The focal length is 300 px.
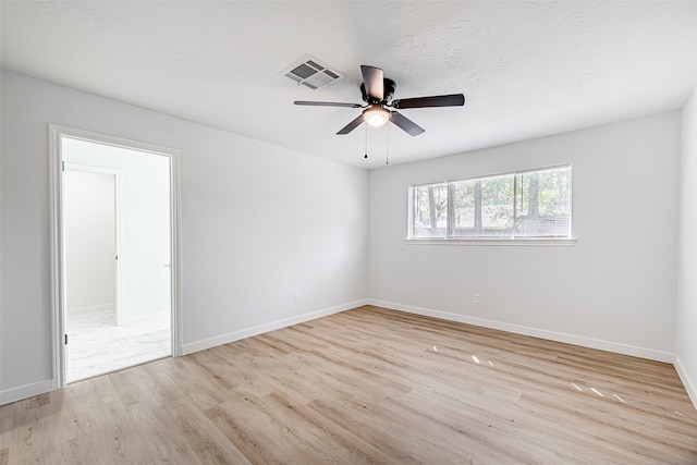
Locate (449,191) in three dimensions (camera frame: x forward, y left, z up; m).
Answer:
(4.73, -1.58, 0.65)

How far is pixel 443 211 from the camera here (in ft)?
15.8

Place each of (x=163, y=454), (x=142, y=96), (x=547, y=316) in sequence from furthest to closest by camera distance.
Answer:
(x=547, y=316) > (x=142, y=96) > (x=163, y=454)

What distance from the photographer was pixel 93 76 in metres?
2.39

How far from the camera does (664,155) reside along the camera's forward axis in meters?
3.05

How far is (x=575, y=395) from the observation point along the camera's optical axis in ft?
7.91

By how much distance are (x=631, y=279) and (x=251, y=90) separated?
4.27m

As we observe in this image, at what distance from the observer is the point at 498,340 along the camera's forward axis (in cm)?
370

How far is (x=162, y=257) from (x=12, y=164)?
2727 mm

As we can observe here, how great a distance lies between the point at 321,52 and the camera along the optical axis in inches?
81.2

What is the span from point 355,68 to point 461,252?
3.16 metres

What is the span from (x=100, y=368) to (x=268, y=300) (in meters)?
1.80

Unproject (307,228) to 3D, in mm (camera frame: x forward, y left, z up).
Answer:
(4641, 626, 67)

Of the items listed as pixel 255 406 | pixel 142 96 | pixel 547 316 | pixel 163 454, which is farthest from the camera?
pixel 547 316

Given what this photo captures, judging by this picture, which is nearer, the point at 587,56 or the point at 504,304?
the point at 587,56

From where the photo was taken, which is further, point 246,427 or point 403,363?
point 403,363

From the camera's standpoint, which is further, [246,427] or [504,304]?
[504,304]

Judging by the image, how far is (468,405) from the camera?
2.29 metres

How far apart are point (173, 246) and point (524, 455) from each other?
136 inches

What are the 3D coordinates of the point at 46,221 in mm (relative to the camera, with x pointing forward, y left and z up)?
(2482, 2479, 89)

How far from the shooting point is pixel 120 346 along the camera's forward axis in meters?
3.51

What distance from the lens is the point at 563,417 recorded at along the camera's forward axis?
213cm

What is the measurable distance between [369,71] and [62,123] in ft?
8.67
